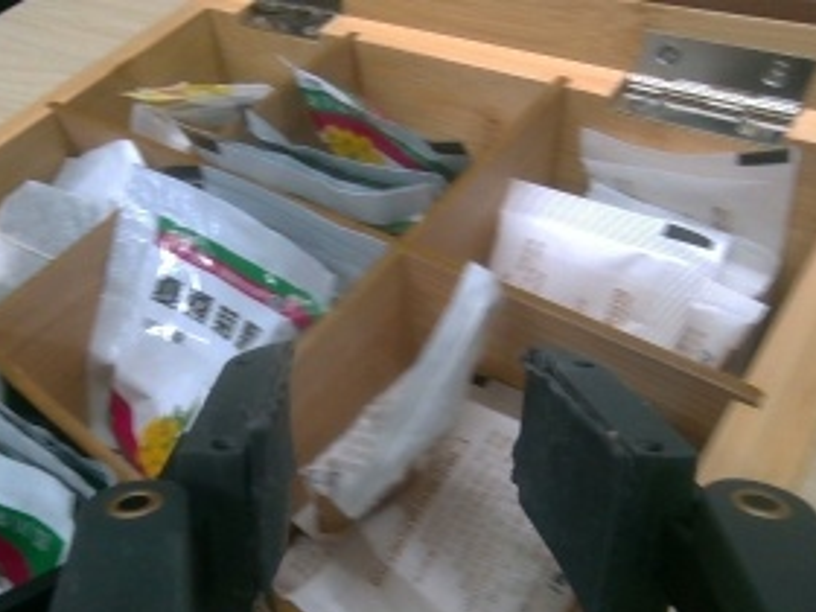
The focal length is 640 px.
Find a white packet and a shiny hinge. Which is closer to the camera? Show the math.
White packet: at (403, 400), depth: about 10.6 cm
Shiny hinge: at (715, 71), depth: about 14.7 cm
Compare the depths: 10.6 < 14.7
Answer: white packet
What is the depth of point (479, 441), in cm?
13.5
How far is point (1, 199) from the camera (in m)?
0.198
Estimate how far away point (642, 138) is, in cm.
15.3
